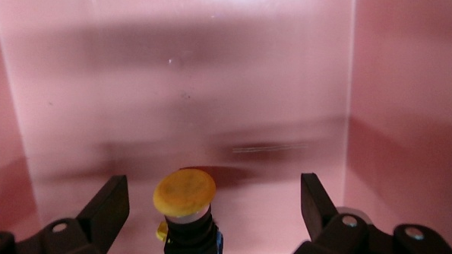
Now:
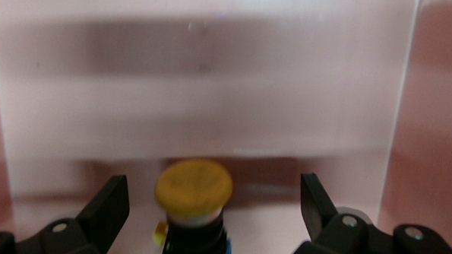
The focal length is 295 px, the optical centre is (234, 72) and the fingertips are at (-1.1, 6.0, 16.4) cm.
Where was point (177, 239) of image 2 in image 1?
[175, 235]
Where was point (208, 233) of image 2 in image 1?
[200, 226]
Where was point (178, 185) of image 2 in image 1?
[171, 192]
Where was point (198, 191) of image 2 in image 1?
[187, 196]
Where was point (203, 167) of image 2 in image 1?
[191, 175]
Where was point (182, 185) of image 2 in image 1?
[174, 192]
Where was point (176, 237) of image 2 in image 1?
[174, 233]
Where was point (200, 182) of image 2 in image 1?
[188, 188]
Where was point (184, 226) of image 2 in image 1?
[179, 223]
